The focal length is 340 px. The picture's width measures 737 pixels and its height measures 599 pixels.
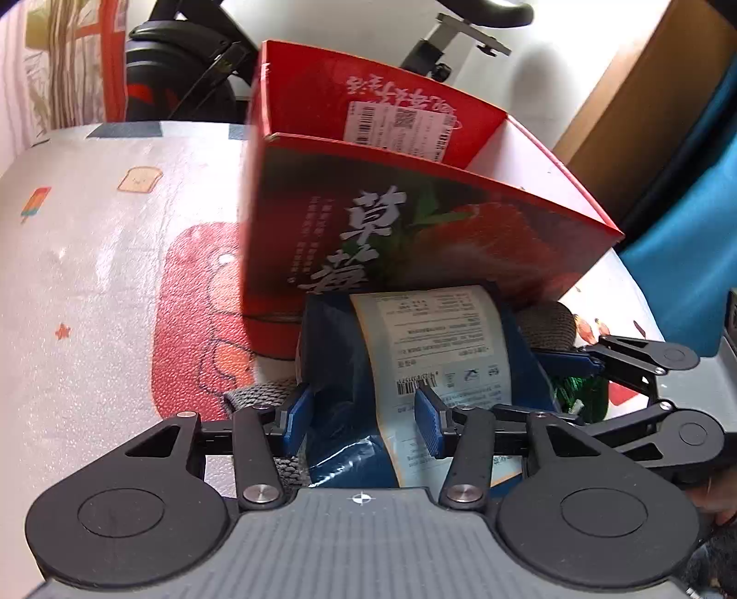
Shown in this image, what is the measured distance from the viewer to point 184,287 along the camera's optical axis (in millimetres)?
217

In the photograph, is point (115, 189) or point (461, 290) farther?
point (115, 189)

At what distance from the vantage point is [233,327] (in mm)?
215

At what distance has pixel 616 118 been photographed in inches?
18.38

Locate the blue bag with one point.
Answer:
(415, 369)

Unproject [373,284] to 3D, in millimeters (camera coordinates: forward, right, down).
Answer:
(223, 7, -17)

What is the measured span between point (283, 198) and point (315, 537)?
0.139 m

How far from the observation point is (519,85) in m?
0.679

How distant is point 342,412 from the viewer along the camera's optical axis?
0.498 ft

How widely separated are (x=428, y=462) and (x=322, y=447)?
0.052 m

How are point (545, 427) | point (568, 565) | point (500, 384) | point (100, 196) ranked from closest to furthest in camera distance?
point (568, 565) < point (545, 427) < point (500, 384) < point (100, 196)

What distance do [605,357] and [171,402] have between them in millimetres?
279

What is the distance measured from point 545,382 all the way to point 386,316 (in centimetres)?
11.7

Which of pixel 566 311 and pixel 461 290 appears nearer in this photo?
pixel 461 290

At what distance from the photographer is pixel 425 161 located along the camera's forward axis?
0.151 meters

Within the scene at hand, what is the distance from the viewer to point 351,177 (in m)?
0.149

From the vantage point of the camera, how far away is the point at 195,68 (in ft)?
1.770

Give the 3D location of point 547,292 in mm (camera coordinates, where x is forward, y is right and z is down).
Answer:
(297, 177, -17)
